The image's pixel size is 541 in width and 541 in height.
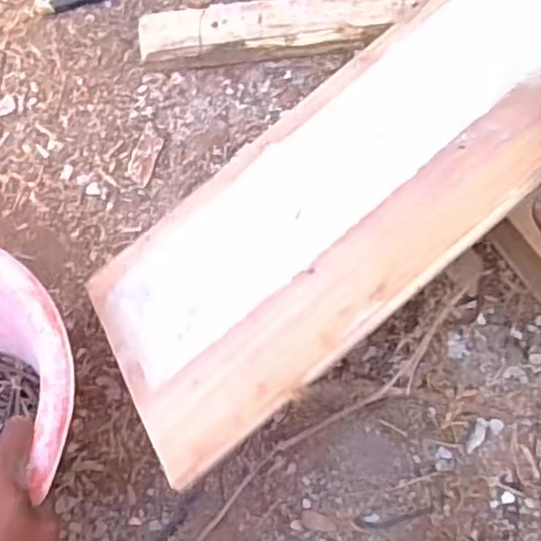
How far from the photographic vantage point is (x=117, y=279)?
2.071 ft

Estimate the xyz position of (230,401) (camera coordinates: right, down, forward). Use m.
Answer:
(-0.026, 0.084, 0.430)

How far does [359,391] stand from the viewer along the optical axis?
0.63 meters

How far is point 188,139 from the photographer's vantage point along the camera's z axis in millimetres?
725

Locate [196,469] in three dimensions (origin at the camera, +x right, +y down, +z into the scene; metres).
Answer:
(-0.046, 0.122, 0.413)

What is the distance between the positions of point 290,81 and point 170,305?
13.18 inches

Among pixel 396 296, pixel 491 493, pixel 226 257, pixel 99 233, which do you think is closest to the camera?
pixel 396 296

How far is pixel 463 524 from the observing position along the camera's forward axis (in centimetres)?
60.0

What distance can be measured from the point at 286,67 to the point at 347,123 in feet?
0.61

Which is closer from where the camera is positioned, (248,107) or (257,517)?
(257,517)

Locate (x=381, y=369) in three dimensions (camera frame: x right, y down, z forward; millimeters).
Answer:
(106, 93, 639)

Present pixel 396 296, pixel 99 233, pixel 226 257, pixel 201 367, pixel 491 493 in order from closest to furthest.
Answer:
pixel 396 296 → pixel 201 367 → pixel 226 257 → pixel 491 493 → pixel 99 233

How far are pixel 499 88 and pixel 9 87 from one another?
531 millimetres

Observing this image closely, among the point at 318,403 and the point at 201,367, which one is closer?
the point at 201,367

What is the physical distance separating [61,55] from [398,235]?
0.49 metres

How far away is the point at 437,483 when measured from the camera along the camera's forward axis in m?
0.61

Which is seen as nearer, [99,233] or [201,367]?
[201,367]

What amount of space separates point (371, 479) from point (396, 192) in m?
0.28

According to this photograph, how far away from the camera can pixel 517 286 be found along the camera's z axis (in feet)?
2.19

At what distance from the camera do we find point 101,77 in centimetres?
74.1

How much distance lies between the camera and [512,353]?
2.129 ft

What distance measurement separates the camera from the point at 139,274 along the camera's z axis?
2.005 ft

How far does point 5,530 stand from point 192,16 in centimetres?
55.3
